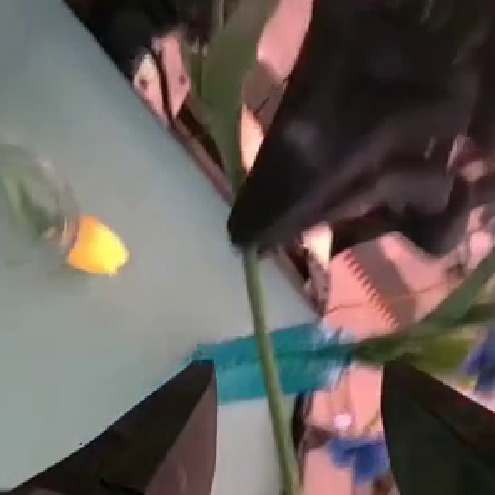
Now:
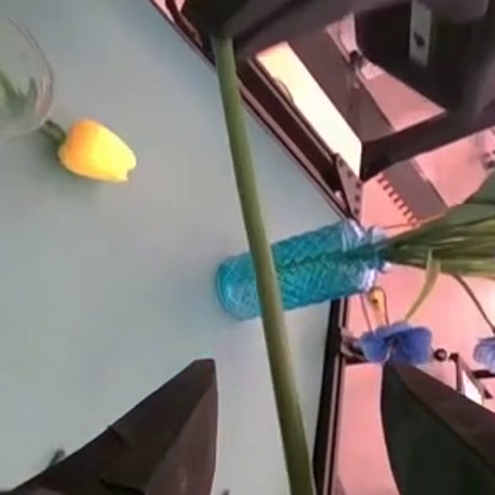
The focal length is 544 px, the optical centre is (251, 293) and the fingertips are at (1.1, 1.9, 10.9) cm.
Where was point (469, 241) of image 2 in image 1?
[426, 353]
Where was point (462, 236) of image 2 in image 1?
[421, 347]
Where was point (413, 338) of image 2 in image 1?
[373, 451]
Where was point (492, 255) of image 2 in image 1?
[446, 364]
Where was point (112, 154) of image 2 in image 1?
[106, 251]
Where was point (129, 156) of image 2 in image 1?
[122, 253]
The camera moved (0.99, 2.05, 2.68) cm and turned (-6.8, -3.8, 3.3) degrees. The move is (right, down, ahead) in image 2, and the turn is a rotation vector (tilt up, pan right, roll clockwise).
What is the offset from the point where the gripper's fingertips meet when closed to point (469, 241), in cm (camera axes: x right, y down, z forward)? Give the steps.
In image 1: (426, 353)
Lens distortion: small
Without the rotation = (426, 353) rotated by (6.8, 3.8, -3.3) degrees = (467, 277)
Shift in y = 277 − 241 = 36 px
Pixels from centre = 277 − 293 = -16 px
Depth = (focal length × move down − pixels from centre × move ahead) / shift = (544 × 2.05 − (-16) × 2.68) / 36 = (1115.2 − (-42.88)) / 36 = 1158.08 / 36 = 32.2 cm
Right of the camera = (x − centre x) × depth / focal length = (469 − 251) × 32.2 / 544 = 12.9 cm
Down from the camera = (y − centre y) × depth / focal length = (241 − 293) × 32.2 / 544 = -3.1 cm
From the fingertips = (right, down, depth) − fingertips = (12.9, -3.1, 32.2) − (1.1, 1.9, 10.9) = (11.8, -5.0, 21.3) cm
Would the fingertips close on that exact spot? no
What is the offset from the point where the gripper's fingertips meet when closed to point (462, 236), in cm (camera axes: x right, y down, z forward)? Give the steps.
In image 1: (421, 347)
Lens distortion: small
Without the rotation = (421, 347) rotated by (6.8, 3.8, -3.3) degrees = (462, 272)
Shift in y = 272 − 236 = 36 px
Pixels from centre = 272 − 293 = -21 px
Depth = (focal length × move down − pixels from centre × move ahead) / shift = (544 × 2.05 − (-21) × 2.68) / 36 = (1115.2 − (-56.28)) / 36 = 1171.48 / 36 = 32.5 cm
Right of the camera = (x − centre x) × depth / focal length = (462 − 251) × 32.5 / 544 = 12.6 cm
Down from the camera = (y − centre y) × depth / focal length = (236 − 293) × 32.5 / 544 = -3.4 cm
From the fingertips = (right, down, depth) − fingertips = (12.6, -3.4, 32.5) − (1.1, 1.9, 10.9) = (11.5, -5.3, 21.6) cm
Would the fingertips close on that exact spot? no
